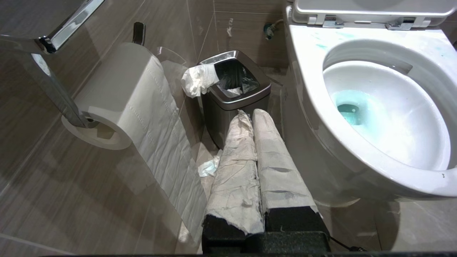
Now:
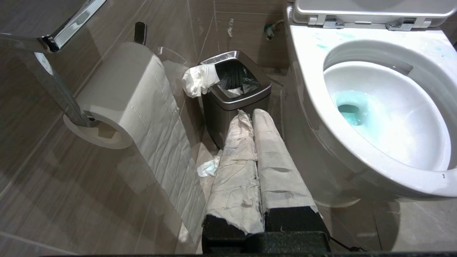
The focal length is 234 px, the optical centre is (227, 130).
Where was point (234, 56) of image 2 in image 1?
[233, 56]
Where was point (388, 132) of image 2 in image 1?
[387, 132]
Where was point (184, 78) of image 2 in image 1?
[183, 78]
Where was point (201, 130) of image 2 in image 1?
[200, 130]
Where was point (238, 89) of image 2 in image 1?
[238, 89]
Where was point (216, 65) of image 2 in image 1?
[215, 64]
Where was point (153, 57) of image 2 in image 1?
[152, 57]
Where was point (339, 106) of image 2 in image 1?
[338, 106]
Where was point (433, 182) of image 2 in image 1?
[433, 182]
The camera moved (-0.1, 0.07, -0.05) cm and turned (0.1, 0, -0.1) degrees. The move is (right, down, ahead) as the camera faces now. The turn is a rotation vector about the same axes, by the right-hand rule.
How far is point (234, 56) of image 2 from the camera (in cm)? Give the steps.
Same point in image 1: (233, 56)
Lens distortion: small
Without the rotation = (233, 56) rotated by (-0.1, 0, 0.1) degrees = (233, 56)
Parallax in x = 233 - 234 = -1 px, too small to triangulate
Depth by eye ≈ 77.4 cm
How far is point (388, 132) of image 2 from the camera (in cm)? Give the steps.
Same point in image 1: (387, 132)
Lens distortion: small
Without the rotation = (387, 132) rotated by (-0.1, 0, 0.1) degrees = (387, 133)
Parallax in x = 387 - 388 = -1 px, too small to triangulate
Depth by eye ≈ 60.3 cm
